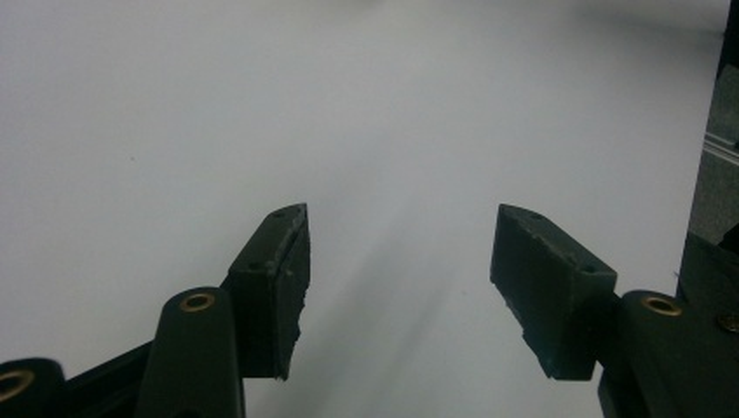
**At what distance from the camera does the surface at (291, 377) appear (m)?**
approximately 0.172m

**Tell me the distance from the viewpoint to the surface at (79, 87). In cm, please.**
approximately 25.3cm

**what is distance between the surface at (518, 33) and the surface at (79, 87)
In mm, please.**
approximately 334mm

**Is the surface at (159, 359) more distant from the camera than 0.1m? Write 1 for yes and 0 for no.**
0

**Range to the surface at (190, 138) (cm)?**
approximately 23.8cm

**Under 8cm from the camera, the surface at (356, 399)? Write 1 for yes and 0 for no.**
0

